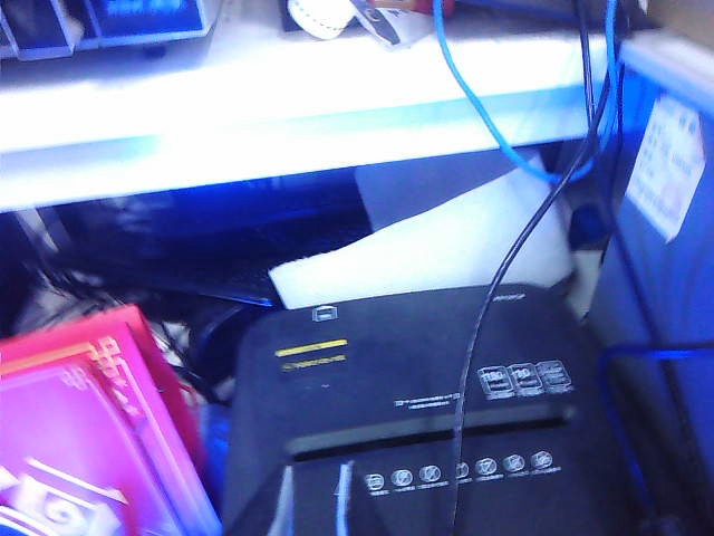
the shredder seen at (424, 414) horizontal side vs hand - right
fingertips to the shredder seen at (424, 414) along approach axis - 9.1 inches
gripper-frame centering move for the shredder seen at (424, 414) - 2.1 inches to the right, 9.4 inches down
